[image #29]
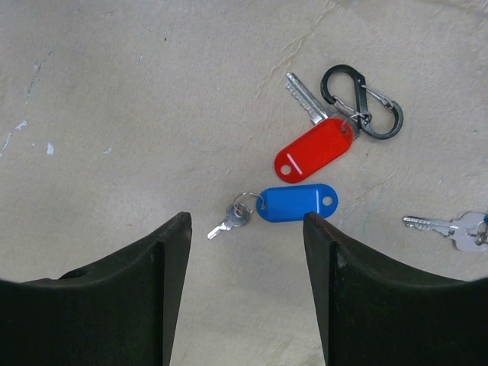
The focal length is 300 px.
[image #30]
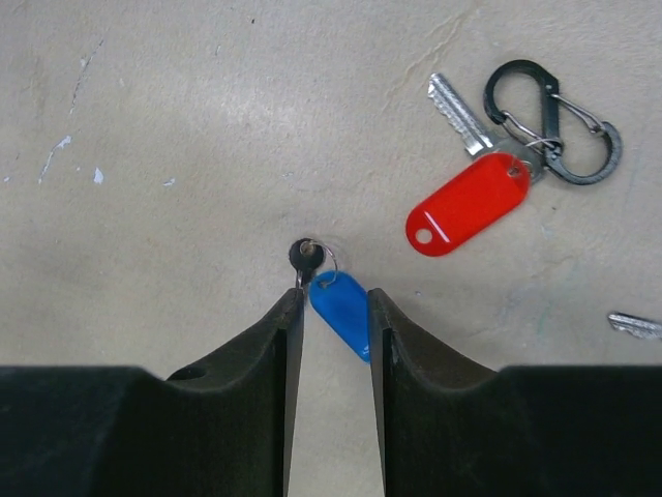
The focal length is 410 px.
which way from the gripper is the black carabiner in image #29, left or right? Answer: right
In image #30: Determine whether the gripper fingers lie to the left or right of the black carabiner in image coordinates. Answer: left
